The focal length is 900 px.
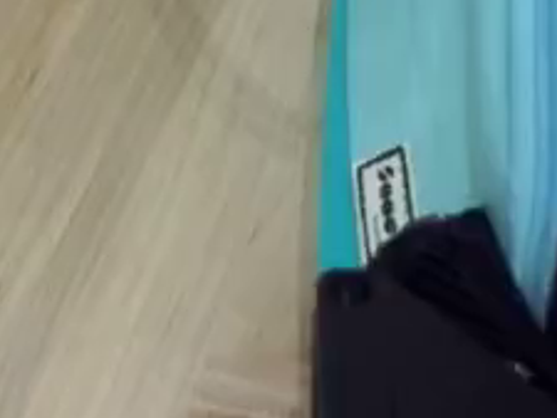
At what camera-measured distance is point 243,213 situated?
288 millimetres

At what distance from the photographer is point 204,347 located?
273 millimetres

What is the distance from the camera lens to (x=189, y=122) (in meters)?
0.302

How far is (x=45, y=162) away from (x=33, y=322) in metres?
0.054

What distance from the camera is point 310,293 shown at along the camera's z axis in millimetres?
276

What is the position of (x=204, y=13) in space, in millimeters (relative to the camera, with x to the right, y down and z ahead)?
(-26, -69, 317)

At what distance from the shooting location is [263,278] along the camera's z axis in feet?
0.917

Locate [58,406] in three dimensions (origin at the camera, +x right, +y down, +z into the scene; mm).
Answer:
(-65, 58, 272)

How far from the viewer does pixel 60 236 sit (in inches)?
11.47

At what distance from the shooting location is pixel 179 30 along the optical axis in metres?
0.315

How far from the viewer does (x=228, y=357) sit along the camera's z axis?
272 mm

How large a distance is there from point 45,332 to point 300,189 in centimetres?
9.0

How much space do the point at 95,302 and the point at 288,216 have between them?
66 millimetres

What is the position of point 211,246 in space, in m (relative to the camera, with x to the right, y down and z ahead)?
(-0.021, 0.011, 0.285)

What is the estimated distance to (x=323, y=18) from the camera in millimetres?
310
